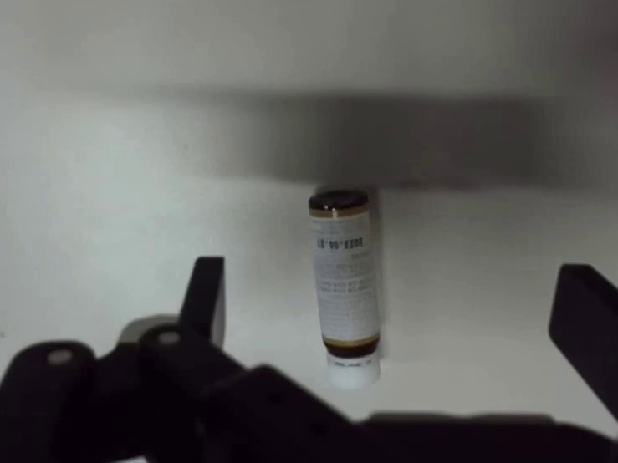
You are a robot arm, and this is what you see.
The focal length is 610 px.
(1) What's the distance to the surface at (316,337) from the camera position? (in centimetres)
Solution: Roughly 27 centimetres
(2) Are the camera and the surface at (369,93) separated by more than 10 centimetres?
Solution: Yes
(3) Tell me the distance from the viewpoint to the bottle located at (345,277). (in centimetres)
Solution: Roughly 25 centimetres
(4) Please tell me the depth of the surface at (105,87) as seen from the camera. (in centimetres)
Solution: Roughly 25 centimetres
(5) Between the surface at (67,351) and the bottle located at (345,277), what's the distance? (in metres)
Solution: Roughly 0.16 metres
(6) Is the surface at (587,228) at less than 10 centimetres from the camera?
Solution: No
